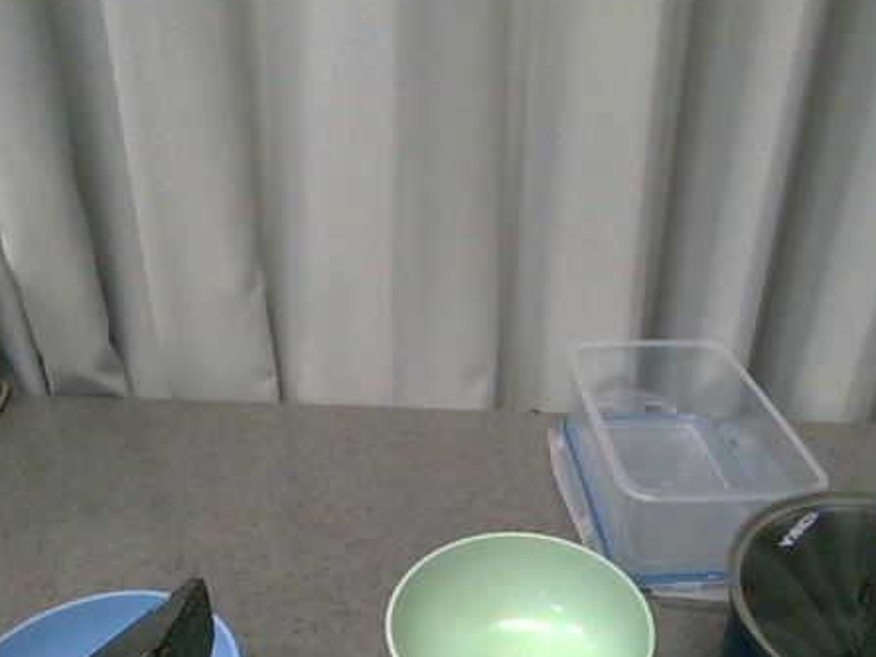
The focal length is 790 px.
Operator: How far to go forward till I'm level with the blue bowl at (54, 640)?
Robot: 21.5 cm.
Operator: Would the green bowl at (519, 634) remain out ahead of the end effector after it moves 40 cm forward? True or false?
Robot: False.
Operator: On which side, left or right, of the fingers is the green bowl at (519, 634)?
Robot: Right.
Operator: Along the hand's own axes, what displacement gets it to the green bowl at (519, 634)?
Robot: 2.8 cm to the right, 26.3 cm down, 25.5 cm forward.
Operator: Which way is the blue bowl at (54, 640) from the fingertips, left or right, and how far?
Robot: 21.6 cm to the left.
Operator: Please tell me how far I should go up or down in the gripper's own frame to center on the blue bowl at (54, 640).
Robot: 22.9 cm down.
